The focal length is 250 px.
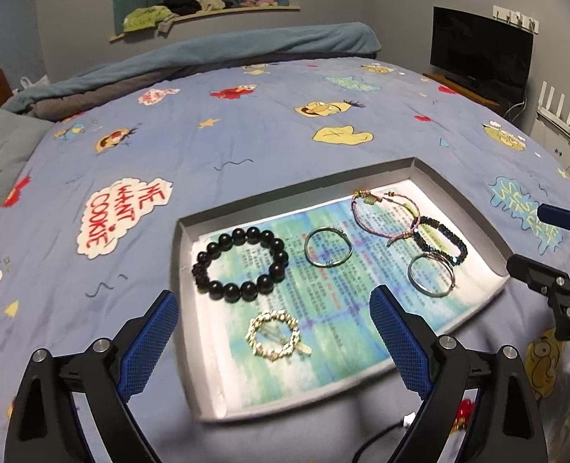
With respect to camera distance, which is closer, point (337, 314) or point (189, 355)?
point (189, 355)

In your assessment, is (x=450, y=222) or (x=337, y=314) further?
(x=450, y=222)

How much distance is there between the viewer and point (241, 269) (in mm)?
232

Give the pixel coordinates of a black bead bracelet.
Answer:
[240, 264]

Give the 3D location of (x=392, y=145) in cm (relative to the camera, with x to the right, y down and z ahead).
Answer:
(17.5, -13.7, 36.8)

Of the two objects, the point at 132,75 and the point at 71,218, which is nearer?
the point at 71,218

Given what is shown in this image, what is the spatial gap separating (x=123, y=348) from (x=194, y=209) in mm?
241

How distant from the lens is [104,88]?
698mm

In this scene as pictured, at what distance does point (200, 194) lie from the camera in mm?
310

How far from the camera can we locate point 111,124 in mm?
535

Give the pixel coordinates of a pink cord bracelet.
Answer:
[382, 214]

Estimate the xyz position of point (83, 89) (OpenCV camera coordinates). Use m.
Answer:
(-0.825, -0.579, 0.667)

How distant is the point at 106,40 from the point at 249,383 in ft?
7.811

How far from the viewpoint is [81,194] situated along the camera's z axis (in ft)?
1.077

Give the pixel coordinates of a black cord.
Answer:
[356, 459]

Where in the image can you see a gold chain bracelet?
(274, 335)

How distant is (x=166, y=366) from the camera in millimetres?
168

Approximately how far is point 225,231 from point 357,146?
0.803ft

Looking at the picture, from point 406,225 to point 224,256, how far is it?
0.632ft

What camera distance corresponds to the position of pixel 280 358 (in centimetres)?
17.3

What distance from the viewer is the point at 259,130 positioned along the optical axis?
426 millimetres

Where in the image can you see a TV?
[481, 49]

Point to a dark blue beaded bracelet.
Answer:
(440,241)
